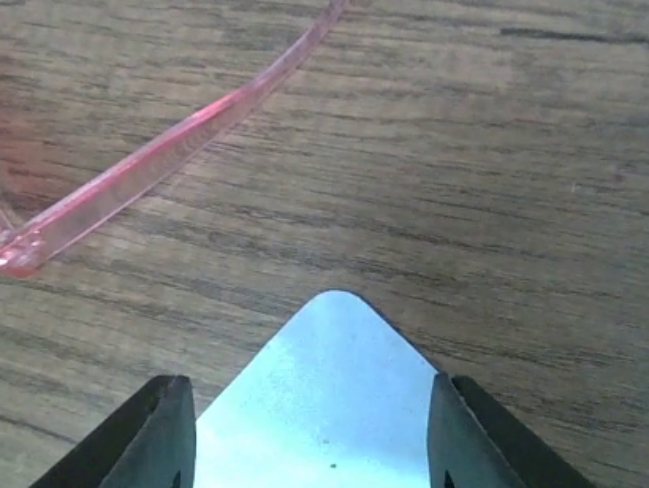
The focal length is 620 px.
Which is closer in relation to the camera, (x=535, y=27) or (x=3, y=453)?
(x=535, y=27)

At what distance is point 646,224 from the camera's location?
139 mm

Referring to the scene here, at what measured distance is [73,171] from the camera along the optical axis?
6.74 inches

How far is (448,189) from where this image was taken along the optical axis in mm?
149

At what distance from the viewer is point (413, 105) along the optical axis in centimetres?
15.2

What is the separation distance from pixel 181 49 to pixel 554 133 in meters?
0.101

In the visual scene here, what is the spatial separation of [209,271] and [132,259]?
23 millimetres

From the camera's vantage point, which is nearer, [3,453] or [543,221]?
[543,221]

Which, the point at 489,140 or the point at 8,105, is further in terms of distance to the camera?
the point at 8,105

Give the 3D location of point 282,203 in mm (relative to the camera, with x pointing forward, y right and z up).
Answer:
(157, -11, 10)

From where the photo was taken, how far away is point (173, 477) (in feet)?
0.312

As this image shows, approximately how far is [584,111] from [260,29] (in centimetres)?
8.5

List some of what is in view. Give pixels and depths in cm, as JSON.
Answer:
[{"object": "light blue cloth", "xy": [320, 444], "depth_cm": 15.1}]

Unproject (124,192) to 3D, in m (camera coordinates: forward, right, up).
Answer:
(0.157, -0.052, 0.013)

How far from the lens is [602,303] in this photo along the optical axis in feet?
0.458

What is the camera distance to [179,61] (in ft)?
0.547

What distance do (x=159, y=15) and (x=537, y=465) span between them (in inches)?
5.95

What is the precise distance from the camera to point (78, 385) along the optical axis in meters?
0.166
